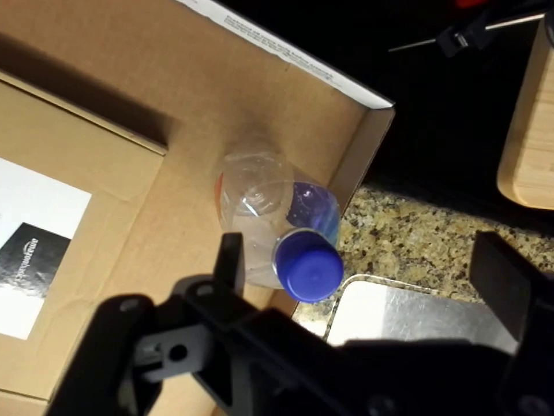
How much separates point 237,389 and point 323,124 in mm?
289

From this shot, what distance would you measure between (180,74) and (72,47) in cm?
7.6

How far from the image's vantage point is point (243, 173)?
0.279 metres

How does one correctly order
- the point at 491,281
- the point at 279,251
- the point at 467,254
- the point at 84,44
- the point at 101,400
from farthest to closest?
the point at 467,254 → the point at 84,44 → the point at 279,251 → the point at 491,281 → the point at 101,400

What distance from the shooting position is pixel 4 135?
0.287 metres

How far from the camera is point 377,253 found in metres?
0.413

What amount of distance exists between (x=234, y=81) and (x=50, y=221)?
0.566 feet

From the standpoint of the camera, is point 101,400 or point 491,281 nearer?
point 101,400

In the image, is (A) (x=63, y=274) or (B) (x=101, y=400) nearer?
(B) (x=101, y=400)

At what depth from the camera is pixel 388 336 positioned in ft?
1.470

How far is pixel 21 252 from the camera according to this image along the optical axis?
1.019 feet

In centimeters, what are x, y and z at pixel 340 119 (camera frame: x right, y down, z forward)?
(5.4, -7.6, 36.2)

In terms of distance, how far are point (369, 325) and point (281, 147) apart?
0.211 meters

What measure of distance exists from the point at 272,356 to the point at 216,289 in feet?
0.119

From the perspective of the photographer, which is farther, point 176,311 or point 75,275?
point 75,275

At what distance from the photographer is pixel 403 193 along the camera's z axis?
15.81 inches

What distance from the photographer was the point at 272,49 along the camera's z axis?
1.056ft

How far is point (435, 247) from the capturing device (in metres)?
0.426

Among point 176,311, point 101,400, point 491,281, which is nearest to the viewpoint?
point 101,400

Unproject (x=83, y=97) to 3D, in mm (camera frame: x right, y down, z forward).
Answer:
(-142, -81, 314)

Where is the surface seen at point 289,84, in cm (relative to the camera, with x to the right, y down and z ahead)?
(1.0, -10.1, 34.5)

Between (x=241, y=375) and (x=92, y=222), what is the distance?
0.257 meters

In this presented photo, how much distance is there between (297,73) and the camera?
34.4cm
